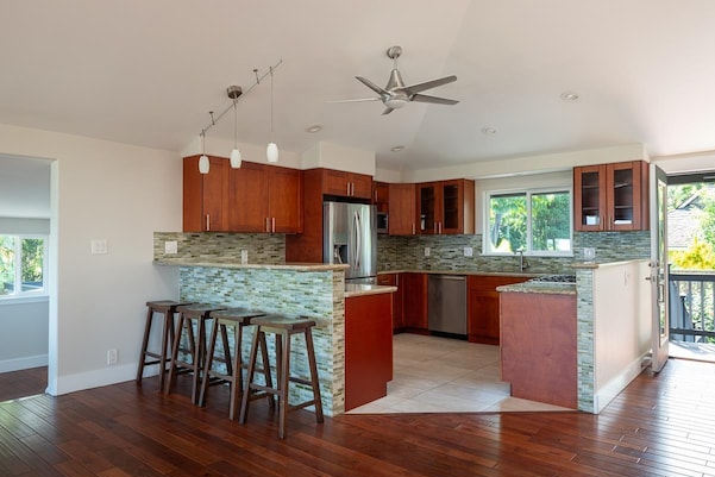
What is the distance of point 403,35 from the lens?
3829 mm

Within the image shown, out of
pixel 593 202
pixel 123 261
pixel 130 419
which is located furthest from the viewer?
pixel 593 202

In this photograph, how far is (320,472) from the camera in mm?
2647

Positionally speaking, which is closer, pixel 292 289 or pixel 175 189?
pixel 292 289

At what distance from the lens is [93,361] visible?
4.30 metres

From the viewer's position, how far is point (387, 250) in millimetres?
7288

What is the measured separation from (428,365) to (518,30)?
3162 mm

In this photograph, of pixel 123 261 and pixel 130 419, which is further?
pixel 123 261

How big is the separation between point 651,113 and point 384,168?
3280 millimetres

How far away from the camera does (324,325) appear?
3562mm

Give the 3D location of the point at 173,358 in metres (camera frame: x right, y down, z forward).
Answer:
(-1.55, 1.01, 4.17)

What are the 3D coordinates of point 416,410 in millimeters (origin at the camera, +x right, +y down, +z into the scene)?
(435, 1262, 3650)

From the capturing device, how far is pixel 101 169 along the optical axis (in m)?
4.34

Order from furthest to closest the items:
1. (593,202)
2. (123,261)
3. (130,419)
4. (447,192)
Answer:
1. (447,192)
2. (593,202)
3. (123,261)
4. (130,419)

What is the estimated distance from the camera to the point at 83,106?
3806mm

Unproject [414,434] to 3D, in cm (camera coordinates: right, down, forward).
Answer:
(37, 126, 319)

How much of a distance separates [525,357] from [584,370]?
448mm

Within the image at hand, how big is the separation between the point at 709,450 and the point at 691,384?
5.19 feet

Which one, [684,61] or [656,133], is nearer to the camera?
[684,61]

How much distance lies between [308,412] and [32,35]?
9.99 ft

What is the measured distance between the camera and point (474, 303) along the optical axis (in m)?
6.26

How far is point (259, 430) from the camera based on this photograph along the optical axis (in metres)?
3.28

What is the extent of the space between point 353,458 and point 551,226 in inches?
179
